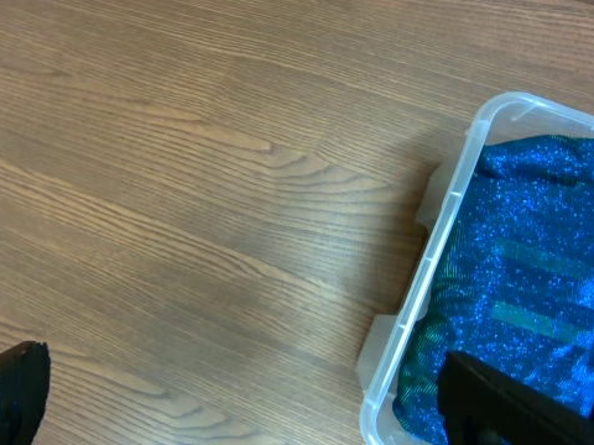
Prompt: Tell me whether the blue cloth at (x=525, y=297) is left or right of the end effector.
Response: right

Prompt: how far in front of the tool tip is the blue cloth at (x=525, y=297), along the approach
Use centimetres.
Response: 16.1

